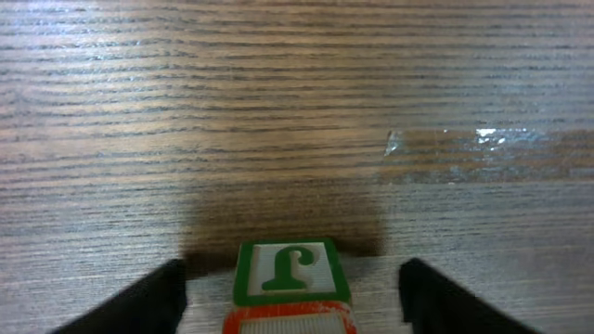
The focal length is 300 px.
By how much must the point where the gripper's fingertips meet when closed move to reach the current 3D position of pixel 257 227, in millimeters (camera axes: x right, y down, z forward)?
(-12, -14, 3)

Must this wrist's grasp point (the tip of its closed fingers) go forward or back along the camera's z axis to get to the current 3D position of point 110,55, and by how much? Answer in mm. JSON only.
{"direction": "back", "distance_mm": 17}

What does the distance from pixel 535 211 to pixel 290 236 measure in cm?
8.7

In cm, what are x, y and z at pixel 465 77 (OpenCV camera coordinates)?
(4.9, -2.7, 8.8)

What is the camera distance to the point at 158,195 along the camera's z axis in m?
0.092

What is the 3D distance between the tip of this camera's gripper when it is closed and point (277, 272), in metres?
0.012

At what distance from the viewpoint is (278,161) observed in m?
0.092

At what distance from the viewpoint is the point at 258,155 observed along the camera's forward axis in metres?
0.091

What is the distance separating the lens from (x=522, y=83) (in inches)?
3.56

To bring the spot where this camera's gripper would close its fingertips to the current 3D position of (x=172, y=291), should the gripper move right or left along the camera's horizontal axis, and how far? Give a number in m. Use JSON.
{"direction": "left", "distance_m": 0.034}

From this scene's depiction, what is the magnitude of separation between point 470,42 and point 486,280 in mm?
87

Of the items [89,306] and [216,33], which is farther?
[89,306]

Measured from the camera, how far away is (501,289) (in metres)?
0.116

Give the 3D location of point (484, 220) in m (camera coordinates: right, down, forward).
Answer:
(0.066, 0.018, 0.105)

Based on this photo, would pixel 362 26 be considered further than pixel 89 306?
No

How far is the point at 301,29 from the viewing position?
0.080 metres

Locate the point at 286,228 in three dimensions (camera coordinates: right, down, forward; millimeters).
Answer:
(-4, 20, 99)

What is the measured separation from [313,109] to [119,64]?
0.176 ft

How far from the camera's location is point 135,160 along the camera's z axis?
88mm

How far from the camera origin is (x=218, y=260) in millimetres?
101

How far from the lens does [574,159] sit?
3.95 inches

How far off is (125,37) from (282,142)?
5.0 cm

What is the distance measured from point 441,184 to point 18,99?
0.126 metres

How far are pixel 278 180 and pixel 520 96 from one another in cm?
7.9
